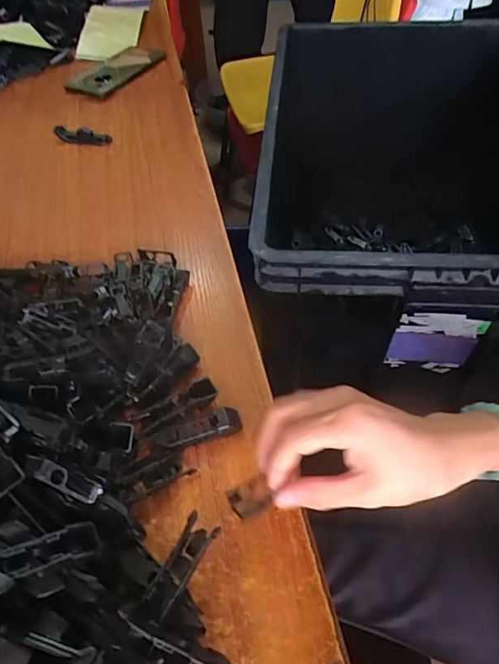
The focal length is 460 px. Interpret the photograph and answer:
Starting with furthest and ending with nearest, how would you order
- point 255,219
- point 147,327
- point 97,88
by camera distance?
point 97,88
point 255,219
point 147,327

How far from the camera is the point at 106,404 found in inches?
12.72

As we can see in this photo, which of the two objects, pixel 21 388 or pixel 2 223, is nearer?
pixel 21 388

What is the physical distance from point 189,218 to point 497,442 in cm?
36.6

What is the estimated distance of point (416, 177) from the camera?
3.430 feet

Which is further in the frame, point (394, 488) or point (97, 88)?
point (97, 88)

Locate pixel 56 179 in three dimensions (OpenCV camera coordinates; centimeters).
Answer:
(-23.8, -18.8, 56.7)

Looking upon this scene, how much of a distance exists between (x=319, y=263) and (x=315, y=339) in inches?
5.07

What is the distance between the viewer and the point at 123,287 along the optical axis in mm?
419

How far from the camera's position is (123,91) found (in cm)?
68.4

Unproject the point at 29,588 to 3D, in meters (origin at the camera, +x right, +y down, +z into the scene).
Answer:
(-0.113, 0.132, 0.237)

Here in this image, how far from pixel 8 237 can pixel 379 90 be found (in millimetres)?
750

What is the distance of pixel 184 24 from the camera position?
1.423 metres

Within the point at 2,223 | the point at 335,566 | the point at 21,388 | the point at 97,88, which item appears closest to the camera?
the point at 21,388

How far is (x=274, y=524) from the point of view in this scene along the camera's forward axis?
0.298m

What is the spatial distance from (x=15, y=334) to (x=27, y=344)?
0.015 metres

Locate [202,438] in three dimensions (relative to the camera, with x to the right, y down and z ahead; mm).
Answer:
(-34, 77, 333)

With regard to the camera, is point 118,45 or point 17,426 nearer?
point 17,426

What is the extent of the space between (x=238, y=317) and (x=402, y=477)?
20.2 cm

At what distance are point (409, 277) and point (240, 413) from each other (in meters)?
0.215

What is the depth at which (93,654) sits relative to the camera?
22.6 centimetres

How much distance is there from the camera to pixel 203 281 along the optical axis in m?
0.439

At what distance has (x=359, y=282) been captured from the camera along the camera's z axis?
0.453 metres
